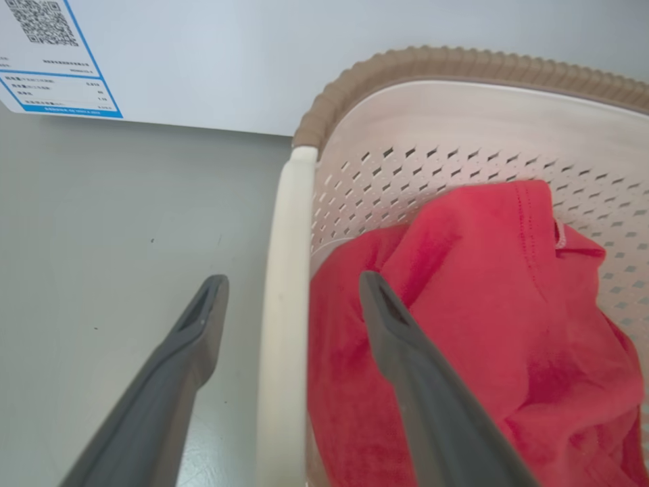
camera-to-surface at (640, 318) distance: 21.1 centimetres
3D dist the surface at (566, 228) to the surface at (105, 250): 27.8 centimetres
lens-to-surface at (491, 166) distance: 18.0 centimetres
distance between the surface at (172, 240) and the surface at (640, 318): 29.6 centimetres
line length the surface at (479, 381) to the surface at (491, 166): 10.7 centimetres
the surface at (105, 250) distance from viewpoint: 19.8 centimetres
the surface at (566, 228) distance from viewpoint: 20.1 centimetres
